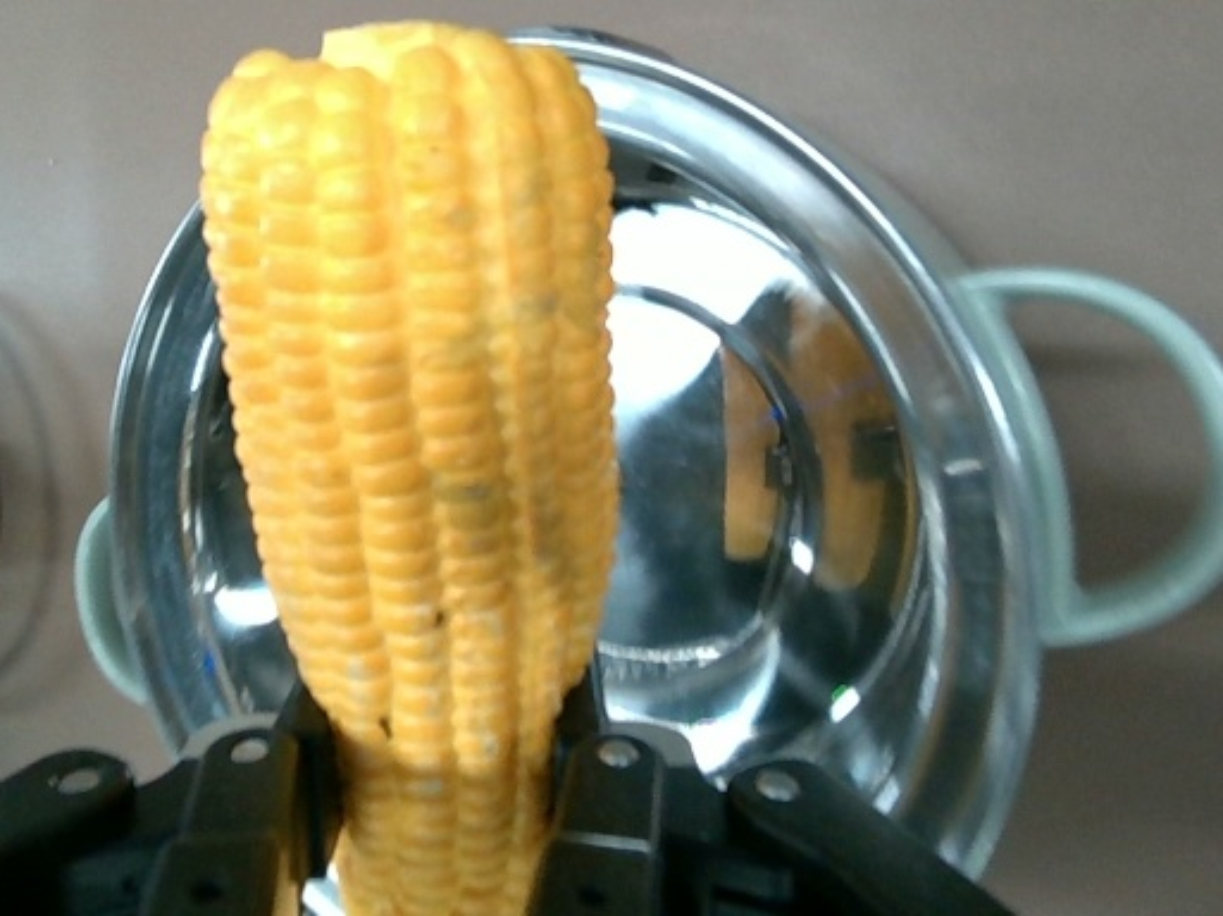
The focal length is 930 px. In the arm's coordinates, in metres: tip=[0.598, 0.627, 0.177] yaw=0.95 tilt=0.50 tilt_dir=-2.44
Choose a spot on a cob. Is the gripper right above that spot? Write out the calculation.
Cob: at (425, 442)
Spot straight below the gripper: (720, 522)
Offset right in the picture ≈ 0.027 m (measured parallel to the ground, though from here the point appears left of the landing spot)
Offset up in the picture ≈ 0.049 m
Picture right, in the arm's axes = (cos(yaw), sin(yaw)) = (cos(0.95), sin(0.95)) = (0.582, 0.813)
Picture up, in the arm's axes = (-sin(yaw), cos(yaw)) = (-0.813, 0.582)
Move = offset right · picture right + offset up · picture up = 0.027 · (0.582, 0.813) + 0.049 · (-0.813, 0.582) = (-0.024, 0.050) m
New position = tip + move = (0.598, 0.627) + (-0.024, 0.050) = (0.574, 0.677) m
Length of the move = √((-0.024)² + 0.050²) = 0.055 m
Lined up (within 0.02 m)? 0.055 ≥ 0.02, so no
